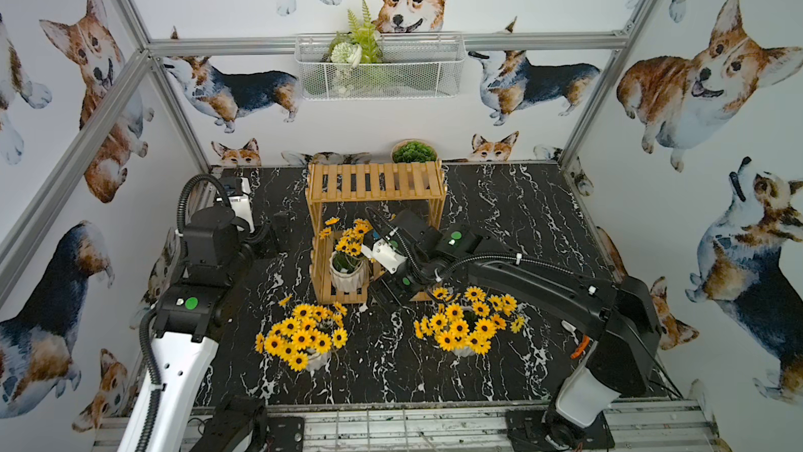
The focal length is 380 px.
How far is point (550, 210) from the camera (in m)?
1.127
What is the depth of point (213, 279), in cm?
50.9
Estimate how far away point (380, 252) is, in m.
0.734
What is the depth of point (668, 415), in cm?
78.4
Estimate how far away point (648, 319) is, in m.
0.467
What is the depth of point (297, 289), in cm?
97.1
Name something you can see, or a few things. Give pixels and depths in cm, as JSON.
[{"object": "green fern white flower", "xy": [356, 47], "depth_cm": 82.8}, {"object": "pink pot green plant", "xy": [408, 150], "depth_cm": 111.1}]
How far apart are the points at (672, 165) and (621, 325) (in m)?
0.620
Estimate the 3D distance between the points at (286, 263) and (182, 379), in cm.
58.8
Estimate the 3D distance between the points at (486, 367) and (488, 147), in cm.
68.5
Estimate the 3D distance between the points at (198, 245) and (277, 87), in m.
0.681
